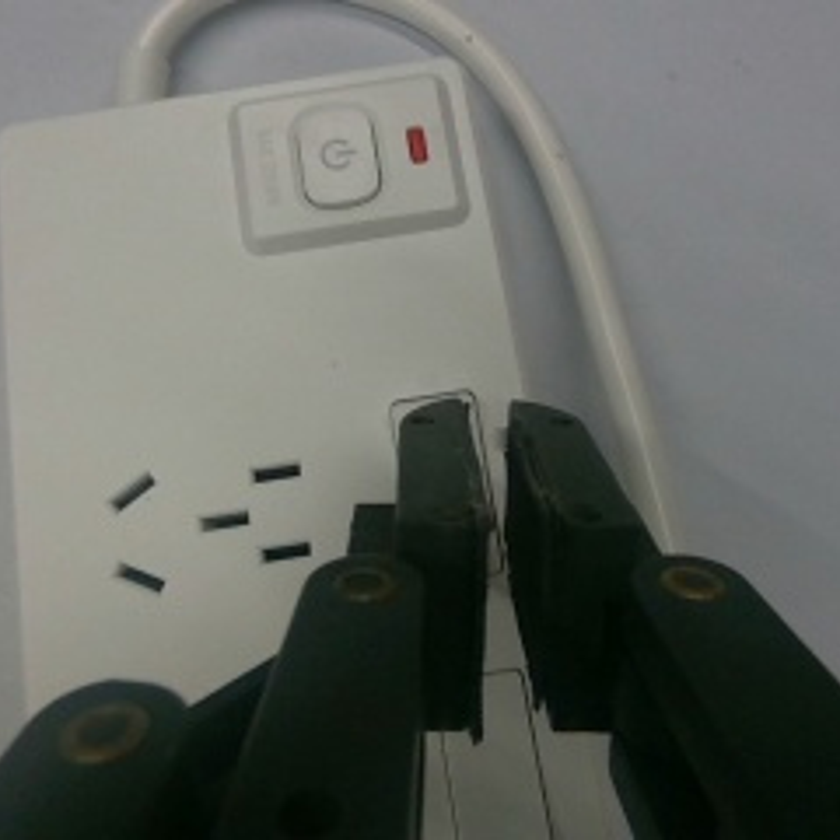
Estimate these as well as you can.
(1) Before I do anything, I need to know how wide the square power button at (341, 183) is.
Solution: 37mm
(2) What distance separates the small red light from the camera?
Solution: 129mm
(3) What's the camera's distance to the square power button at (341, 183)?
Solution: 127mm
